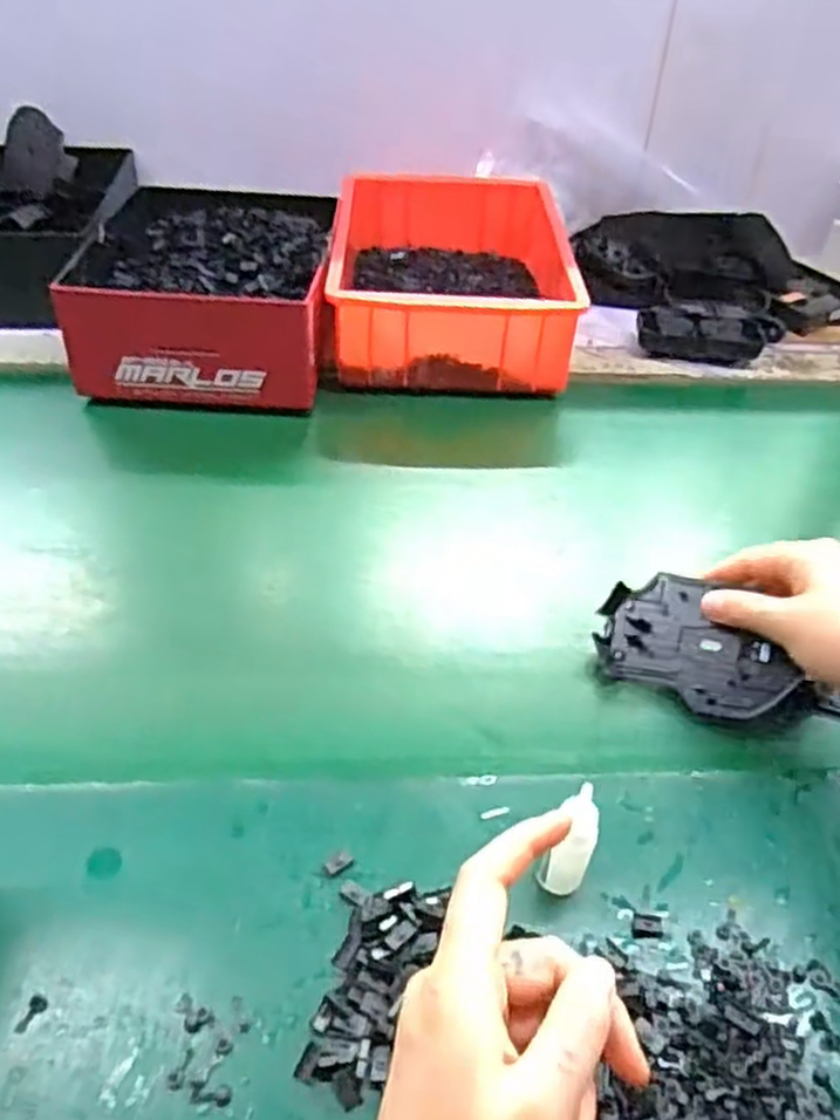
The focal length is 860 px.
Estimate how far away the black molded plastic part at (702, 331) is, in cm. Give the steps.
Edge pixels: (636, 321), (782, 339)
Physical span ≈ 13.4 cm
Span in the image = sqrt((782 - 636)^2 + (339 - 321)^2) = 147 px
Distance = focal length * physical span / span in the image = 860 * 13.4 / 147 = 78.4 cm
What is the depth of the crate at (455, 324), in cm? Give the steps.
Edge pixels: (323, 294), (589, 296)
Physical span ≈ 24.5 cm
Span in the image = sqrt((589 - 323)^2 + (296 - 294)^2) = 266 px
Distance = focal length * physical span / span in the image = 860 * 24.5 / 266 = 79.2 cm
